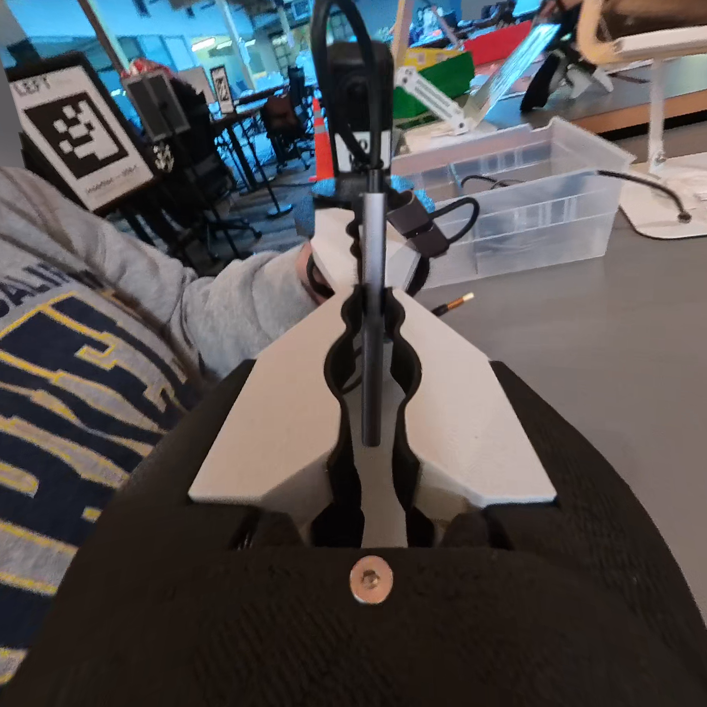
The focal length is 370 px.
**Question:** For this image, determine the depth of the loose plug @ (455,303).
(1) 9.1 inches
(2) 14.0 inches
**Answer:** 2

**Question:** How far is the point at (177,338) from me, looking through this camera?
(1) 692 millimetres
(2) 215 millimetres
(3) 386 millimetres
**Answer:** 3

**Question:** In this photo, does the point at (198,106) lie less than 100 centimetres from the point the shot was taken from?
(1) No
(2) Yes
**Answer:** 1

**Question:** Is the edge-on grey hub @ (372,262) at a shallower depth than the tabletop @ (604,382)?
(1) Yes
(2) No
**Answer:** 1

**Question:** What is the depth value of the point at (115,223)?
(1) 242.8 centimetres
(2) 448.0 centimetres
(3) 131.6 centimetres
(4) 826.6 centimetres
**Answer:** 1

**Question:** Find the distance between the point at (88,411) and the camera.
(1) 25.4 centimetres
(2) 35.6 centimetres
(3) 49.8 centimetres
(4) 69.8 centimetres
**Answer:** 1

